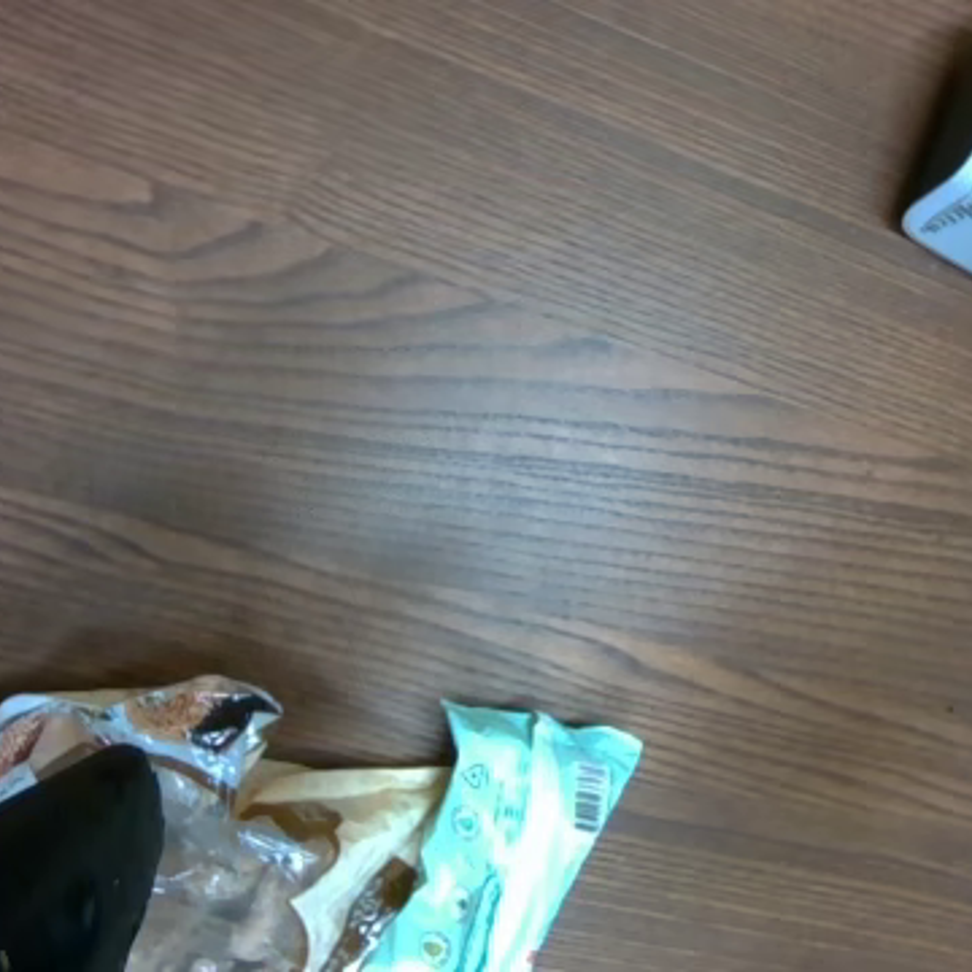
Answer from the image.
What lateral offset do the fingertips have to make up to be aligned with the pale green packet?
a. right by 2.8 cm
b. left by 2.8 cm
b
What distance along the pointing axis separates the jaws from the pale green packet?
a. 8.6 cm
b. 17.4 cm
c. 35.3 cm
b
